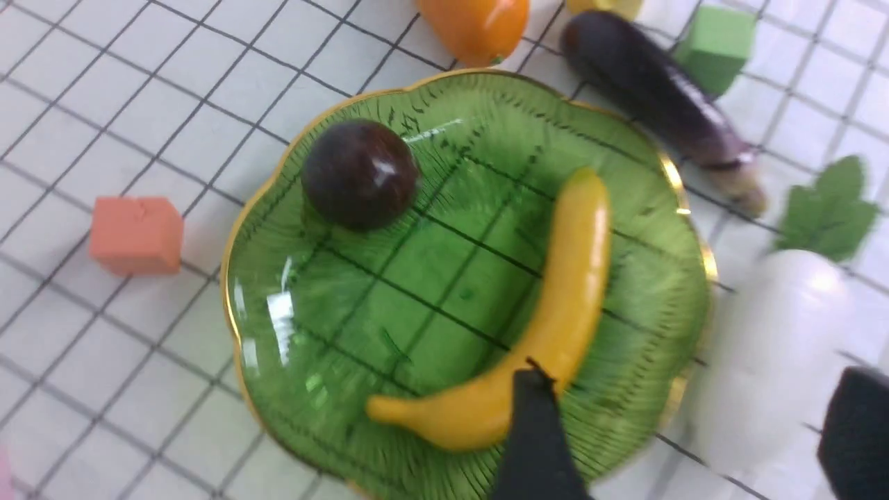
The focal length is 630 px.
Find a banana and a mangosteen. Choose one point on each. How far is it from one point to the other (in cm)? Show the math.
Banana: pixel (556, 327), depth ≈ 30.0 cm
Mangosteen: pixel (359, 174), depth ≈ 30.1 cm
Difference in the image plane ≈ 12.0 cm
Depth difference = 30.1 − 30.0 = 0.1 cm
Total distance = √(difference in the image plane² + depth difference²) = √(12.0² + 0.1²) = 12.0 cm
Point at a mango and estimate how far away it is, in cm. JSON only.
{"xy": [476, 24], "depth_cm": 34.9}
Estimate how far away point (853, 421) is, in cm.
10.6
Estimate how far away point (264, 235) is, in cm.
32.7
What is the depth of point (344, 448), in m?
0.305
